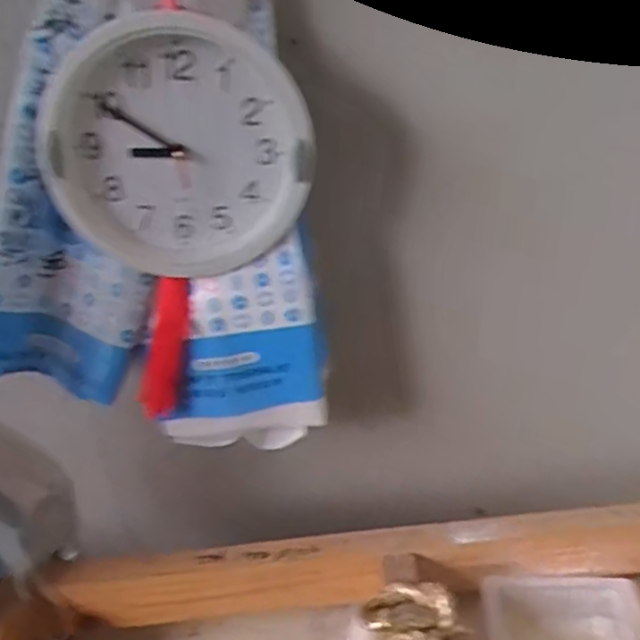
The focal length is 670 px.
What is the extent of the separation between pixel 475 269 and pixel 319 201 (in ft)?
0.597

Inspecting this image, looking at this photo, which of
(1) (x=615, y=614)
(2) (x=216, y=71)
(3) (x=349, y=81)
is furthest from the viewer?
(3) (x=349, y=81)

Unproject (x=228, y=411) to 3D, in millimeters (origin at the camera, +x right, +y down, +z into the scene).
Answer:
(-67, 67, 484)

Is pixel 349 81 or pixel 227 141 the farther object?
pixel 349 81

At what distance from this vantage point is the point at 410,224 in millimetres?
580

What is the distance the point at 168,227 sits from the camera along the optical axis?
1.437ft

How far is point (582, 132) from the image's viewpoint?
2.053 feet

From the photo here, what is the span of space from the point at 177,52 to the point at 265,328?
0.598ft

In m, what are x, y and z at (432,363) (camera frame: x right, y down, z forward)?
(0.105, 0.041, 0.627)

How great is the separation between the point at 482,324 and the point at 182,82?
1.181 ft

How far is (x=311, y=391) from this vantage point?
0.486 metres

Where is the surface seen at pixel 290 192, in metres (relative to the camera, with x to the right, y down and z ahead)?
(-0.019, -0.082, 0.431)

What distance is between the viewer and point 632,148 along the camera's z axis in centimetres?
62.7

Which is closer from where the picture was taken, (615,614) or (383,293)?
(615,614)

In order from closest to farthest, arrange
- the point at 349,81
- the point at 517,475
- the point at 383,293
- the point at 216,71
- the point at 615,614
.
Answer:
1. the point at 216,71
2. the point at 615,614
3. the point at 349,81
4. the point at 383,293
5. the point at 517,475

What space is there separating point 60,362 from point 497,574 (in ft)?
1.122

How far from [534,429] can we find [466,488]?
3.64 inches

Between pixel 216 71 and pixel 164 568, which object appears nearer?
pixel 216 71

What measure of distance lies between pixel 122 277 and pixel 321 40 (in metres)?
0.223

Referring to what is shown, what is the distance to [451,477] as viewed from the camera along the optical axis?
68.0 centimetres

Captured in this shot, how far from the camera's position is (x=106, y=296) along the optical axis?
0.453 meters

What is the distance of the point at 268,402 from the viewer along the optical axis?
1.586 feet

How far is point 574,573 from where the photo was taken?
0.463m
